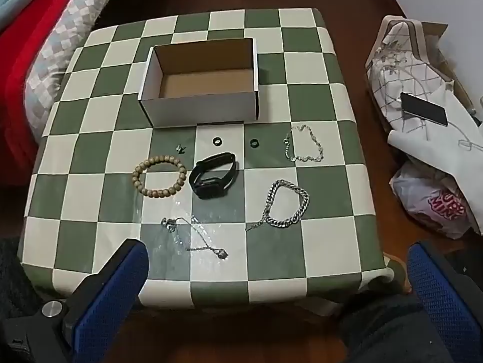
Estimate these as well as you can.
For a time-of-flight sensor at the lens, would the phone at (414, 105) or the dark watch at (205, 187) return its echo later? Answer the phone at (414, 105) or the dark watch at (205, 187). The phone
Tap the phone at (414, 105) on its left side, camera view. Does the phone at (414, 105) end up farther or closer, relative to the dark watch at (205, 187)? Farther
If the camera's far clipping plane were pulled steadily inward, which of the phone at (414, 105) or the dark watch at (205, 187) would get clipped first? The phone
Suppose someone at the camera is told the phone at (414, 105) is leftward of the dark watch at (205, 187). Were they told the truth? No
